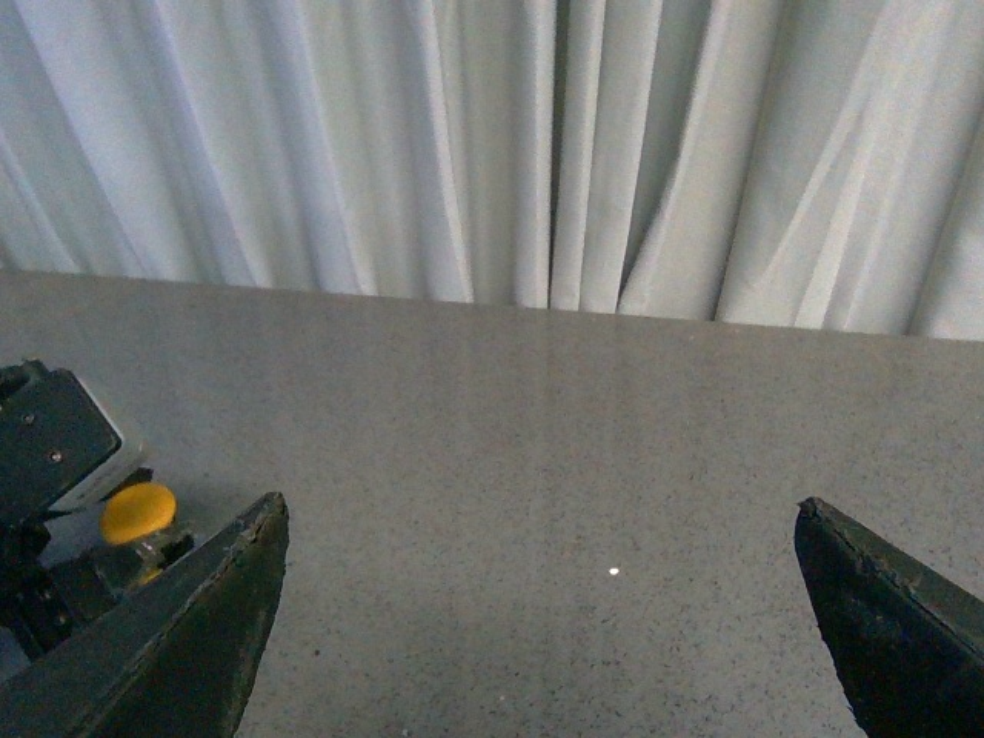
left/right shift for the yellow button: 7.8 inches left
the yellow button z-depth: 13.0 inches
